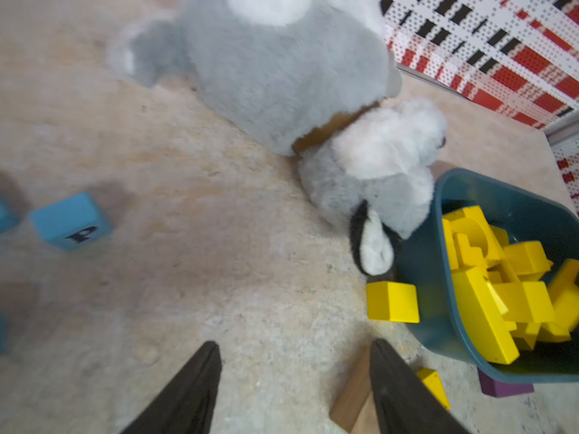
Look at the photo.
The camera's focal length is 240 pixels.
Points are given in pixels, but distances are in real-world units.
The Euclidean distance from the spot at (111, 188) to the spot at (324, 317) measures 19 cm.
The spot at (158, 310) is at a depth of 17 cm.
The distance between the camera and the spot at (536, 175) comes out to 42 cm.
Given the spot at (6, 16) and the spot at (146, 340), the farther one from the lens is the spot at (6, 16).
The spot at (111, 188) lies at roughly 18 cm from the camera.
